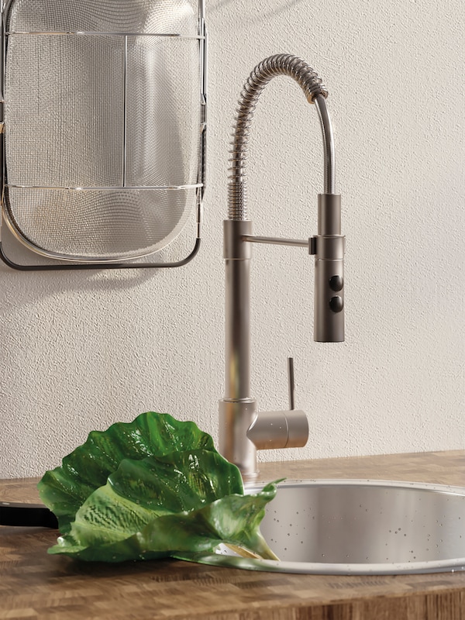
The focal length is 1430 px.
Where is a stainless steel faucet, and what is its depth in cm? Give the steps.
Position in the image: (238, 271)
Opposite edges: (253, 479), (294, 57)
Apparent size = √((294 − 253)² + (479 − 57)²) = 424 px
Physical size ≈ 48.4 cm
Distance from the camera = focal length × physical size ÷ apparent size = 1430 × 48.4 ÷ 424 = 163.2 cm
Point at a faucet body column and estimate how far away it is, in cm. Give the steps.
Position in the image: (238, 352)
Opposite edges: (238, 222), (245, 473)
Apparent size = √((245 − 238)² + (473 − 222)²) = 251 px
Physical size ≈ 29.0 cm
Distance from the camera = focal length × physical size ÷ apparent size = 1430 × 29.0 ÷ 251 = 165.2 cm
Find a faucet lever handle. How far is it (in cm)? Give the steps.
Position in the image: (291, 383)
Opposite edges: (290, 357), (291, 410)
Apparent size = √((291 − 290)² + (410 − 357)²) = 53 px
Physical size ≈ 6.2 cm
Distance from the camera = focal length × physical size ÷ apparent size = 1430 × 6.2 ÷ 53 = 167.3 cm
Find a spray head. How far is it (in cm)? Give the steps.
Position in the image: (329, 271)
Opposite edges: (329, 194), (329, 341)
Apparent size = 341 − 194 = 147 px
Physical size ≈ 15.9 cm
Distance from the camera = focal length × physical size ÷ apparent size = 1430 × 15.9 ÷ 147 = 154.7 cm
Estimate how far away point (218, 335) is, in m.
1.77
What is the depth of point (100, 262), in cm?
170.3
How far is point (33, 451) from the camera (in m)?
1.70
